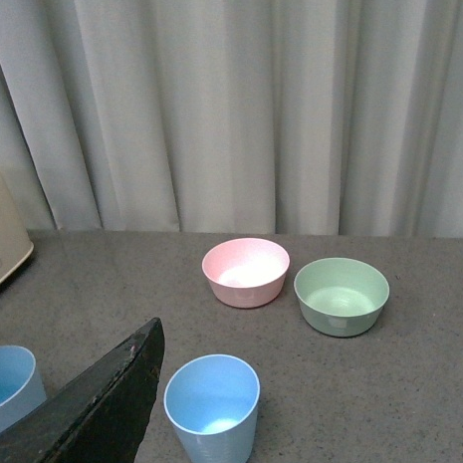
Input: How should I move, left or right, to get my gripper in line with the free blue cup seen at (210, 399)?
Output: left
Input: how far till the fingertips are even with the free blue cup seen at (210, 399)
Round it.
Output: approx. 17 cm
